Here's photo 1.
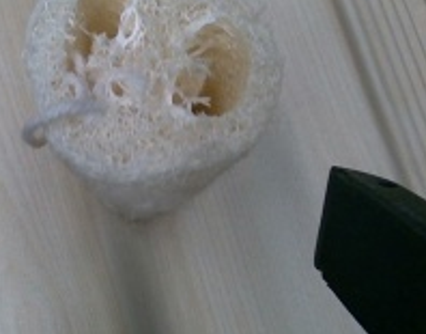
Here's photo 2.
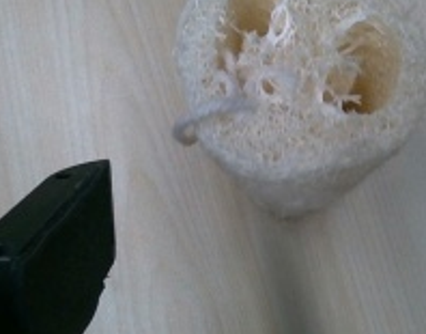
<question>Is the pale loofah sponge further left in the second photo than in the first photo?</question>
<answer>No.</answer>
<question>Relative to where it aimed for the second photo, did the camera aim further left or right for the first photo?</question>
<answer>Right.</answer>
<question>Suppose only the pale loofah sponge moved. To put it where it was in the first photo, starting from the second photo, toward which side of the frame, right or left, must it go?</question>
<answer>Left.</answer>
